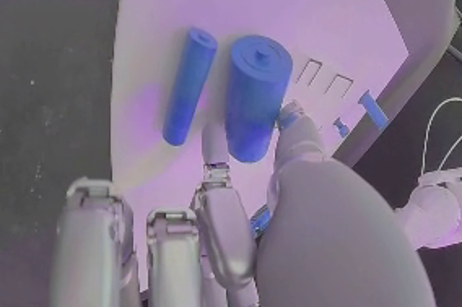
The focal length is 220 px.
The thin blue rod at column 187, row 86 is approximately 0.014 m in width.
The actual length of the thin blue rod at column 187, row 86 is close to 0.051 m.
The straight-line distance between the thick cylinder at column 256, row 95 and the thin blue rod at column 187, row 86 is 0.034 m.
